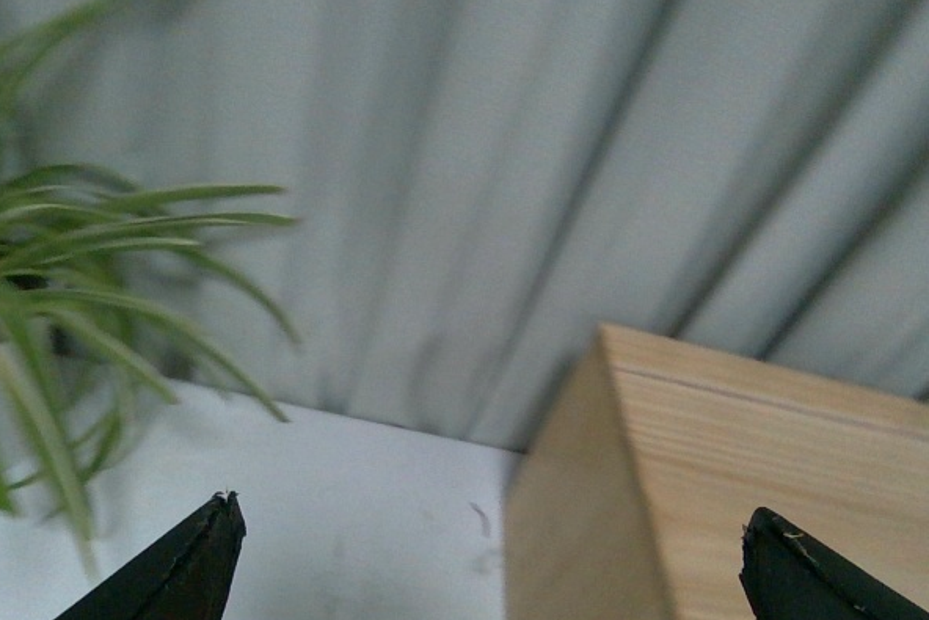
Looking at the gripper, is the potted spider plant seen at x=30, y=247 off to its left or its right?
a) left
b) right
a
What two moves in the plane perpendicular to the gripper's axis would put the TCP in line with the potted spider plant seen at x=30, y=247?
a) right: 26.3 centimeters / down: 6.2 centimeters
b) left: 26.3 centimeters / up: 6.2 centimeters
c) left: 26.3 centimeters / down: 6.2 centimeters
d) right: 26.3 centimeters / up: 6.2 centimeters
c
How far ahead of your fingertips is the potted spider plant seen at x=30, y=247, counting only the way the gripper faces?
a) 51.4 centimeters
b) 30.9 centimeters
b
